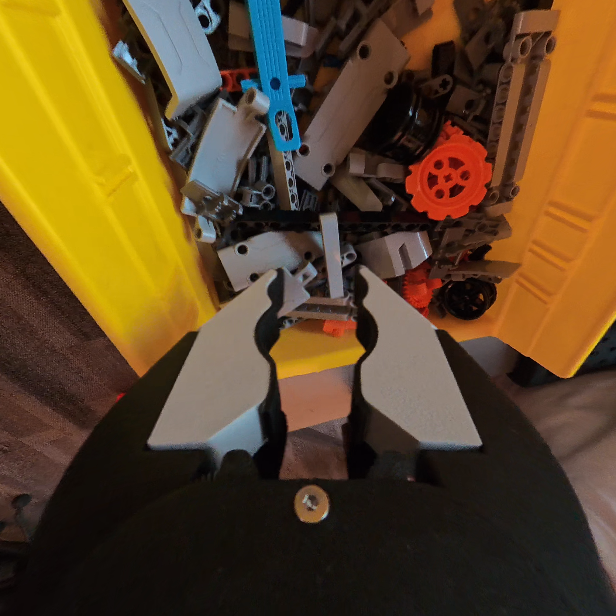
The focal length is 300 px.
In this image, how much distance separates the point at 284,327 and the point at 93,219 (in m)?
0.142

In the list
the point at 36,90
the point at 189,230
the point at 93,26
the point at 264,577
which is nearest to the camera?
the point at 264,577

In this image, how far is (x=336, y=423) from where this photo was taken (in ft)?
5.787

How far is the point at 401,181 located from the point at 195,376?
0.140 m

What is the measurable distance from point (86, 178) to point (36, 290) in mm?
1172

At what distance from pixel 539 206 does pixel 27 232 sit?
215mm

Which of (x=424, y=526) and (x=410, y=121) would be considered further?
(x=410, y=121)

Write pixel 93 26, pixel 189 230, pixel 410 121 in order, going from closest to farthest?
pixel 93 26 < pixel 410 121 < pixel 189 230

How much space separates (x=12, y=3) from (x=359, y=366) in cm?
12.3

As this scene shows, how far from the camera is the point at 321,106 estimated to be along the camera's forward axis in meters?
0.137

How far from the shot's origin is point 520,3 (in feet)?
0.415

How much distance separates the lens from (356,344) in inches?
8.34

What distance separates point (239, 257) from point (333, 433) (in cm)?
185.1

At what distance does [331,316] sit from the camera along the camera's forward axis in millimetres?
198

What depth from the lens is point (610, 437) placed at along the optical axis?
0.966 ft

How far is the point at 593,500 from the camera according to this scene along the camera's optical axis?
0.874ft

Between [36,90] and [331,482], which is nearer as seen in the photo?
[331,482]

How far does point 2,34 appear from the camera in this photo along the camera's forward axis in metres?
0.069

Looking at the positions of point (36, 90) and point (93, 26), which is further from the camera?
point (93, 26)

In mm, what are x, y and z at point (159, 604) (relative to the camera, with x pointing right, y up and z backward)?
(-20, -40, -43)

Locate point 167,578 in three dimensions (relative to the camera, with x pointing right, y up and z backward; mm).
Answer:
(-20, -39, -45)

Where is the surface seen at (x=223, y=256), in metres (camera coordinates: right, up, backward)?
(-0.043, 0.027, -0.156)

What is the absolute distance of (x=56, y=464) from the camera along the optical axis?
1593mm
